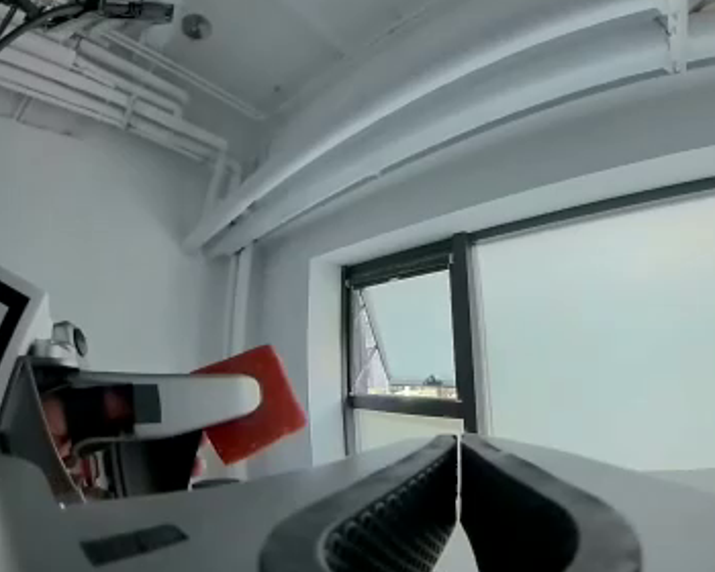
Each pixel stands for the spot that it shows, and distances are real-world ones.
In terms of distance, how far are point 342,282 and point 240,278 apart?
785 mm

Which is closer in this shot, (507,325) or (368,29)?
(507,325)

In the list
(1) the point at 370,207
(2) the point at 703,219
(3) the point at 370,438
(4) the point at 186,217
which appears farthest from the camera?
(4) the point at 186,217

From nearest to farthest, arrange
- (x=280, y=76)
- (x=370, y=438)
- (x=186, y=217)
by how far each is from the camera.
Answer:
(x=370, y=438)
(x=280, y=76)
(x=186, y=217)

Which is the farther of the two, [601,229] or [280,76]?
[280,76]

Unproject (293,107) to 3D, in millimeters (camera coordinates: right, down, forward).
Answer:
(-597, -1454, 2442)

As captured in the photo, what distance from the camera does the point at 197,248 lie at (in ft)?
7.774

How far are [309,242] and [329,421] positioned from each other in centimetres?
110.5

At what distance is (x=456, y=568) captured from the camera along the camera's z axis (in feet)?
1.601

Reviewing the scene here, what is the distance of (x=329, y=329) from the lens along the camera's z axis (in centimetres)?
197.5

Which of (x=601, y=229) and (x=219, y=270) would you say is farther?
(x=219, y=270)

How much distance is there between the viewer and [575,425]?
3.327ft

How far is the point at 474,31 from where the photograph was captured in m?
0.656

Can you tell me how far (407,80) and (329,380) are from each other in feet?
5.378

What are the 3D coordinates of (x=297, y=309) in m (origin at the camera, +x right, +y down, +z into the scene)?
(-0.377, 0.145, 1.996)

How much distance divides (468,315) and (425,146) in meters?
0.781

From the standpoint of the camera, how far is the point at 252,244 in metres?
2.380

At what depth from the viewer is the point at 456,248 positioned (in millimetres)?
1473

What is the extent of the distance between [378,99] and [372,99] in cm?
2.6

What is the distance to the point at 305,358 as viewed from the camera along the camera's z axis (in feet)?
6.127

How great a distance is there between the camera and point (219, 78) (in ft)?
7.212

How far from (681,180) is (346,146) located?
1.385m

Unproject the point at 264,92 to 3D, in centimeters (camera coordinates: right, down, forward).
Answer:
(-82.2, -151.8, 233.8)
